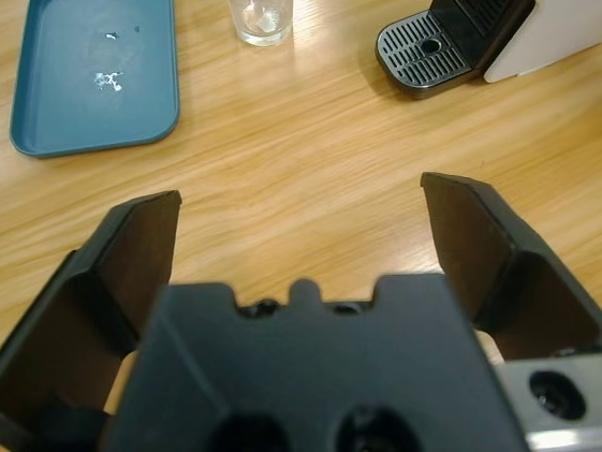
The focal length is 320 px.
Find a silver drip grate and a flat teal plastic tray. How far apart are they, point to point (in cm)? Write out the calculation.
Silver drip grate: at (424, 49), depth ≈ 32.4 cm
Flat teal plastic tray: at (96, 56), depth ≈ 34.8 cm
Offset across the image ≈ 35.0 cm
Depth offset = 34.8 - 32.4 = 2.4 cm
Distance = sqrt(offset across the image^2 + depth offset^2) = sqrt(35.0^2 + 2.4^2) = 35.1 cm
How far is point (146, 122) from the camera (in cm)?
32.5
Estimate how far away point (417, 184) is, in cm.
30.8
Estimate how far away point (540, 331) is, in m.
0.071
